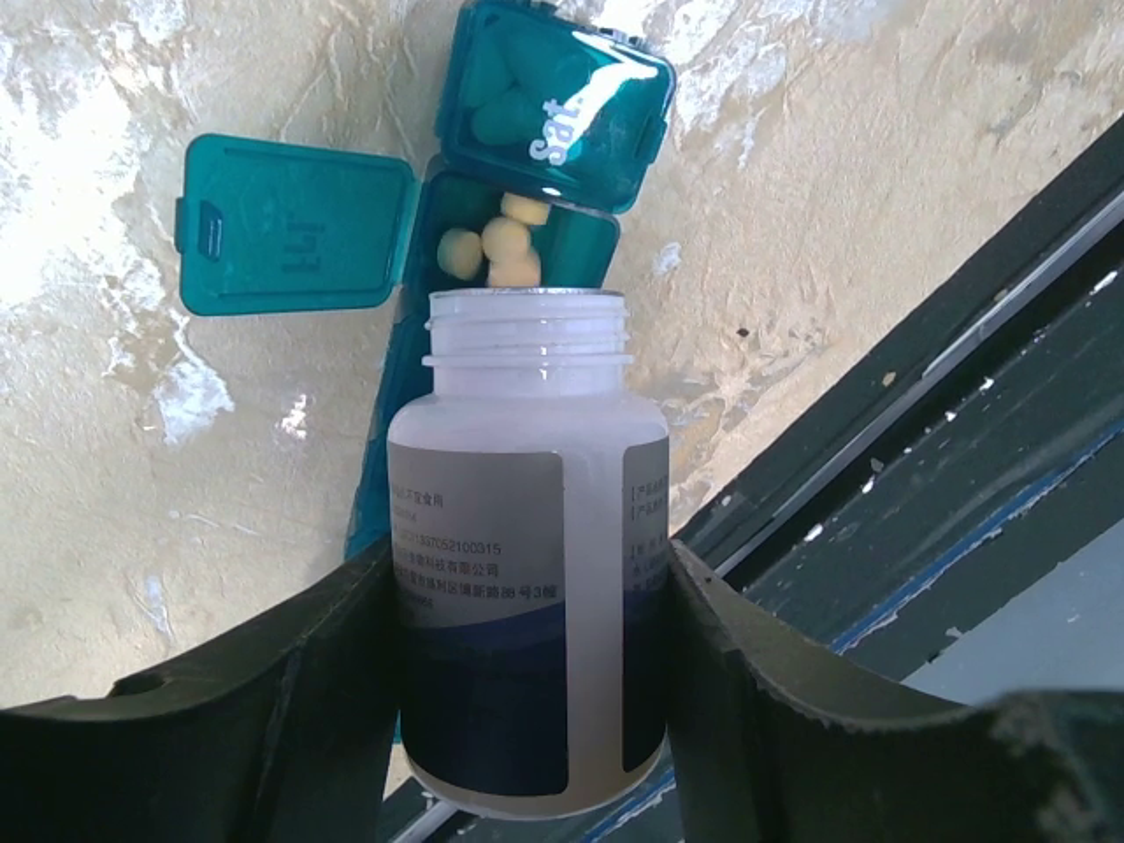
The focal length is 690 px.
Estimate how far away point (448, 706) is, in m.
0.110
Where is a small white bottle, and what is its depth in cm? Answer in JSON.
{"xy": [529, 469], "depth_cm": 10.2}
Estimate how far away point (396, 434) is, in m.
0.112
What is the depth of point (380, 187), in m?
0.118
